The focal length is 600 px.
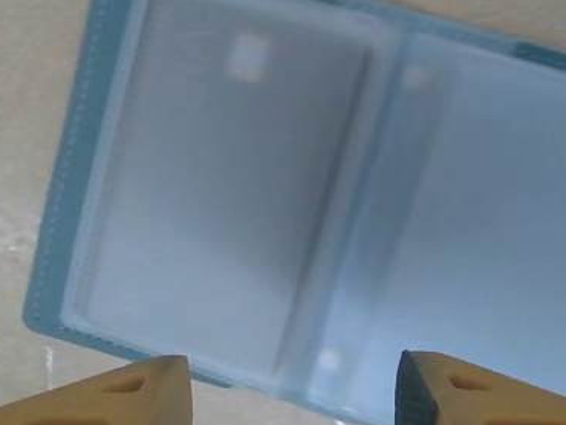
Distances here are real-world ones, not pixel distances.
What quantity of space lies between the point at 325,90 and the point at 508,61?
4.3cm

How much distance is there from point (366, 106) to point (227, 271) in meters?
0.054

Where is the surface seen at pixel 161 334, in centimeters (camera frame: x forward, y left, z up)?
(16.1, 3.2, -3.2)

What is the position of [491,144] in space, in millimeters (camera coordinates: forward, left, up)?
(140, -49, 16)

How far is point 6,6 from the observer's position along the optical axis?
0.151m

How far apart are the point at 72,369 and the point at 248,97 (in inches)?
3.50

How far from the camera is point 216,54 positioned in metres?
0.145

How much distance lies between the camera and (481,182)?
14.1cm

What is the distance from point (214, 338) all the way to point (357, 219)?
0.160 feet

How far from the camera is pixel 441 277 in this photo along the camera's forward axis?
5.77 inches

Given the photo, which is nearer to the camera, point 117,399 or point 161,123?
point 117,399

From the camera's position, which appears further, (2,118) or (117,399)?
(2,118)

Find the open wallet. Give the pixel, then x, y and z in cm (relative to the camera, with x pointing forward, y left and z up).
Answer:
(387,199), at (14.4, -2.5, 0.3)

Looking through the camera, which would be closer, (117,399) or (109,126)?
(117,399)

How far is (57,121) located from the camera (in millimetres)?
155

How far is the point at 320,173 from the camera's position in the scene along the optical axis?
0.145m

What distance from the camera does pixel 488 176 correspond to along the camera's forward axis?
0.141 m

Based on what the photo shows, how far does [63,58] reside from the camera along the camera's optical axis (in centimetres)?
15.2
